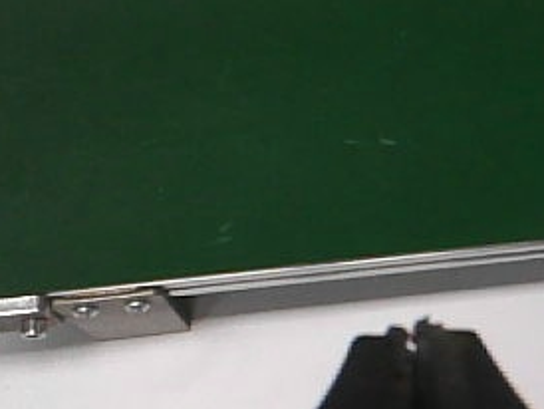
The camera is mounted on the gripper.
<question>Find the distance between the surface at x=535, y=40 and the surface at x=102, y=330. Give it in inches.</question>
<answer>7 in</answer>
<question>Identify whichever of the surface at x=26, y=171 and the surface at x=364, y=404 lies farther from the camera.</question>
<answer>the surface at x=26, y=171</answer>
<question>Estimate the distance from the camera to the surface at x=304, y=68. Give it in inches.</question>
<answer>13 in</answer>
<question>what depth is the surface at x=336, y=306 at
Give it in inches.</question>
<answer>15 in</answer>
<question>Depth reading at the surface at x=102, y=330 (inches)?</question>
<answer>14 in</answer>
